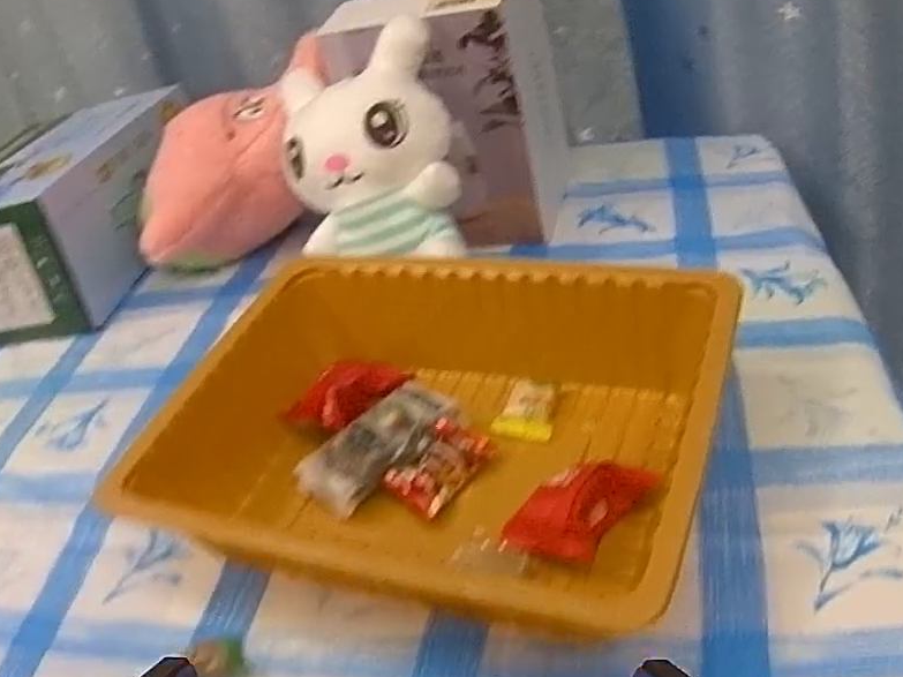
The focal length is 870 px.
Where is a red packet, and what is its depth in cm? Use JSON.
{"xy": [580, 504], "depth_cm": 37.6}
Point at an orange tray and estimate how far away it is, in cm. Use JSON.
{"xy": [632, 348], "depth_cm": 44.5}
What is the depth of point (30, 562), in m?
0.481
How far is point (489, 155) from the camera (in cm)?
57.1
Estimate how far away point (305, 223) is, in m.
0.734
